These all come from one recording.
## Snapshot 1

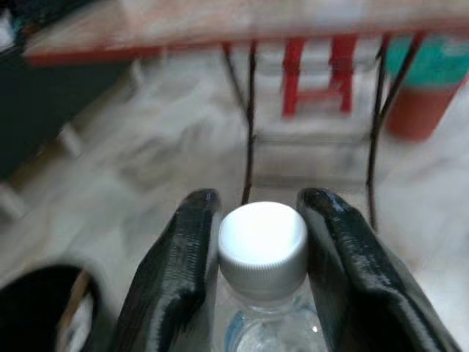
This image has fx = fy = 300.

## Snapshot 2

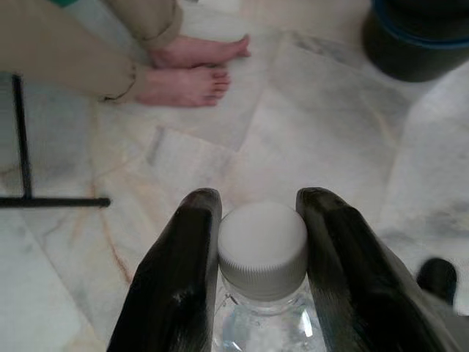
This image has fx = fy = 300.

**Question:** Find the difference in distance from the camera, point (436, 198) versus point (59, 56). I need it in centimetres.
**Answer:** about 20.4 cm

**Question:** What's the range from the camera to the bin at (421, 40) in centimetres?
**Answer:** about 51.6 cm

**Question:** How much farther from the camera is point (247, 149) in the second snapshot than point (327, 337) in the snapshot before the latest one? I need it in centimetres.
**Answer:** 59.8 cm

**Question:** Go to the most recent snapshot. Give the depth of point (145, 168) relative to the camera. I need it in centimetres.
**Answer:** about 70.0 cm

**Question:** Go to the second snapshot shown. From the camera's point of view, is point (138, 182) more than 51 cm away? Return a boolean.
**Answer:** true

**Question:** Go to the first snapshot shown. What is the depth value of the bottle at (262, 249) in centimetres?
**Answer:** about 8.1 cm

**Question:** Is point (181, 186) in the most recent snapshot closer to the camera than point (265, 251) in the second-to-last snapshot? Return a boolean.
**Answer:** false

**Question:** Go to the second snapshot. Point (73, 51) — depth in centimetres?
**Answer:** about 42.0 cm

